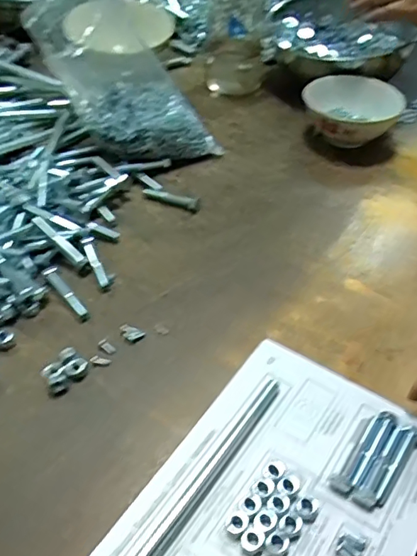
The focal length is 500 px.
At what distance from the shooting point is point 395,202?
0.637m

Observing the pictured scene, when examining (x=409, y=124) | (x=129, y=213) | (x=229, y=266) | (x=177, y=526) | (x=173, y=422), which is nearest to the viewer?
(x=177, y=526)

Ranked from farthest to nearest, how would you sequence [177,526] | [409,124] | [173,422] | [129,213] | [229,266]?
[409,124], [129,213], [229,266], [173,422], [177,526]

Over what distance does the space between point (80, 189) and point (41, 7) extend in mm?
200

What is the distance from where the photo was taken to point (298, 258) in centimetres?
55.5

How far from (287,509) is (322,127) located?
1.706 ft

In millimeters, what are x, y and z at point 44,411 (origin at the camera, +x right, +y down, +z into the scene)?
(-136, 112, 414)

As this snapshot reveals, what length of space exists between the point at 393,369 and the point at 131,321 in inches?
9.91

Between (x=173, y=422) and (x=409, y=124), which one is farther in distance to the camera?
(x=409, y=124)

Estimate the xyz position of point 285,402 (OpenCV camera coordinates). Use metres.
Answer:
(0.065, 0.106, 0.411)

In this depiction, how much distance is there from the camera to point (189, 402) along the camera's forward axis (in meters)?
0.423

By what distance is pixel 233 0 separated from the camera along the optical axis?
877 mm

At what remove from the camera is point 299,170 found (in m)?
0.694

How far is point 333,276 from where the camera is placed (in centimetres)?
53.8

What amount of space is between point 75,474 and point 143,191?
1.212 feet

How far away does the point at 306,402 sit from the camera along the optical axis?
0.409 metres

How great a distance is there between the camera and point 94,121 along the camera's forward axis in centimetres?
65.0

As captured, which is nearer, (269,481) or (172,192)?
(269,481)

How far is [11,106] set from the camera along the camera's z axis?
2.455 ft

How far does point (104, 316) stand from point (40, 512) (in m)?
0.193

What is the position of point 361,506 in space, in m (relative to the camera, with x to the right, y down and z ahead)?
(0.113, 0.169, 0.343)

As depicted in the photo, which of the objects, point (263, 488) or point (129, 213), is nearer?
point (263, 488)

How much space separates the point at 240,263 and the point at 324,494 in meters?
0.271
